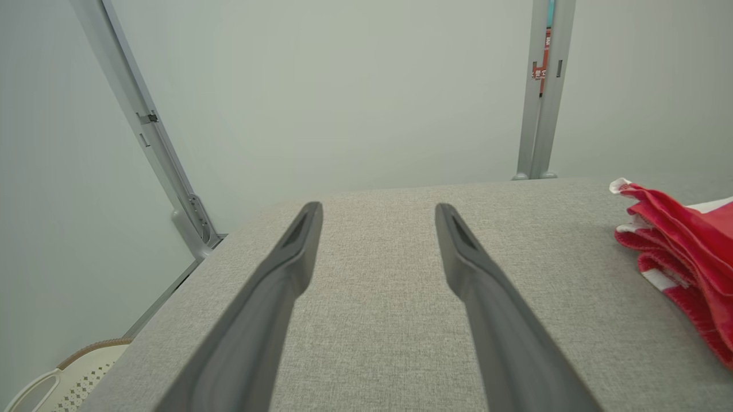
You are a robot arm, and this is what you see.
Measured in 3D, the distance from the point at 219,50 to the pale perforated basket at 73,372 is seventy-three centimetres.
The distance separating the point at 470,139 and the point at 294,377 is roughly sixty-four centimetres.
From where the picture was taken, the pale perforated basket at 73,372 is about forty-nine centimetres away.
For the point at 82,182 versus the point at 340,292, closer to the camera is the point at 340,292.
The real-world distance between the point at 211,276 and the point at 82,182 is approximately forty-seven centimetres.
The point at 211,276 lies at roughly thirty-five centimetres from the camera.
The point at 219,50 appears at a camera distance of sixty-six centimetres.
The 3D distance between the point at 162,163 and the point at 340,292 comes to seventy-seven centimetres.
